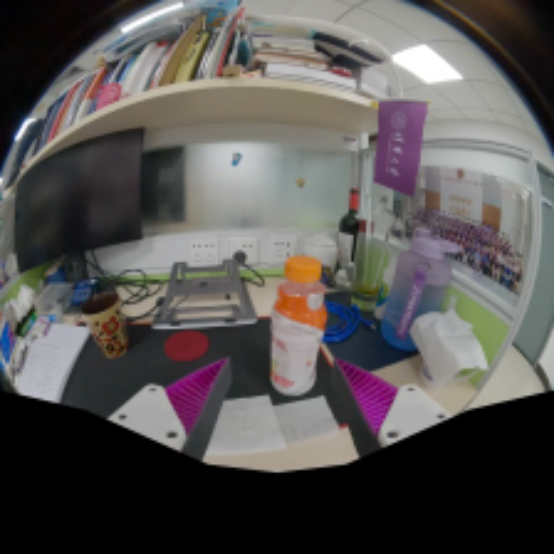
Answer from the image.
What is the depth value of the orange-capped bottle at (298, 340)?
Close to 22.5 cm.
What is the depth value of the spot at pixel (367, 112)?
Close to 34.8 cm.
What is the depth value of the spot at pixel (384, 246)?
Close to 47.7 cm.
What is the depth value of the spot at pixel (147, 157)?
Close to 45.9 cm.
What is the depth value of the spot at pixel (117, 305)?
Close to 28.9 cm.
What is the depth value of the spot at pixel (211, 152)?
Close to 50.8 cm.
